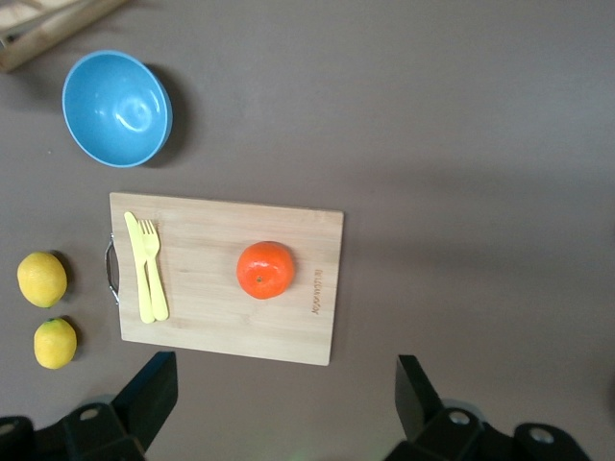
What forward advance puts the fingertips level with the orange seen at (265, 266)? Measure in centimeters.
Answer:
31.2cm
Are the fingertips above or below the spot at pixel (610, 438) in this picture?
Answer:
Above
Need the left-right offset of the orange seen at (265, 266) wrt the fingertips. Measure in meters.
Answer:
Left by 0.047m
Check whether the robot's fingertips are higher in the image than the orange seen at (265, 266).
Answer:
No
